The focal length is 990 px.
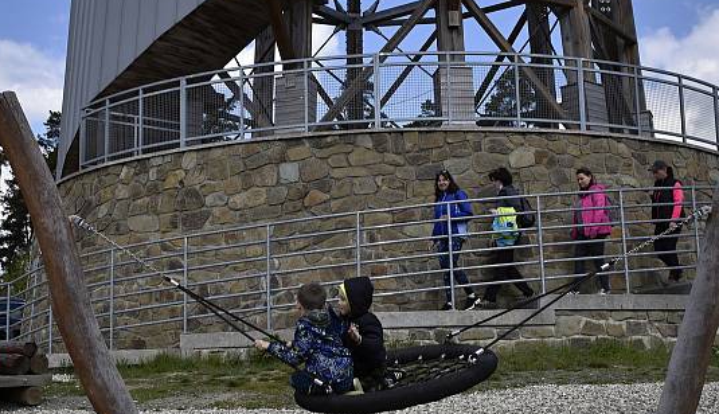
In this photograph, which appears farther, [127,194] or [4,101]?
[127,194]

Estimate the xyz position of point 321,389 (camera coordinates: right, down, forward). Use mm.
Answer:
(-251, 1211, 6597)

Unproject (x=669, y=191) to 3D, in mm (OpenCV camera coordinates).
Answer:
(4230, -211, 13646)

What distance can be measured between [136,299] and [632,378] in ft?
27.7

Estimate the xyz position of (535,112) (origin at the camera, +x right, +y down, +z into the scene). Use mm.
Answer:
(2723, -1467, 15429)

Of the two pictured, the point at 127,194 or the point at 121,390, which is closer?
the point at 121,390

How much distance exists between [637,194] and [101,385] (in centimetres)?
1078

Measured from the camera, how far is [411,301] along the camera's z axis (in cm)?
1384

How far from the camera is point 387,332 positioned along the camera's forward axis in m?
11.5

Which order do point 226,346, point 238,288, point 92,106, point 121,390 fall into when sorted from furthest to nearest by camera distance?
point 92,106 > point 238,288 > point 226,346 > point 121,390

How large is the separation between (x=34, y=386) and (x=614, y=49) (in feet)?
48.2

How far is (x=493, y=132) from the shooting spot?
1509 cm

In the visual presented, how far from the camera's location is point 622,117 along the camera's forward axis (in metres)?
16.0

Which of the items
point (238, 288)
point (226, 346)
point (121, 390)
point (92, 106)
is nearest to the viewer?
point (121, 390)

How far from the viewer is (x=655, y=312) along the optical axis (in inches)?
477

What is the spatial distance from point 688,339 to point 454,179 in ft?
26.9

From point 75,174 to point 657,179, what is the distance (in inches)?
397

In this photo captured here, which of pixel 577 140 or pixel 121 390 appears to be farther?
pixel 577 140

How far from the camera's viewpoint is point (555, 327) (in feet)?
38.4

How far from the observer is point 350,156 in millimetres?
14961

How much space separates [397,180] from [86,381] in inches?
349

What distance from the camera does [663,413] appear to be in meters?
6.69

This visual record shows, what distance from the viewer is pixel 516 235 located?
12789 millimetres
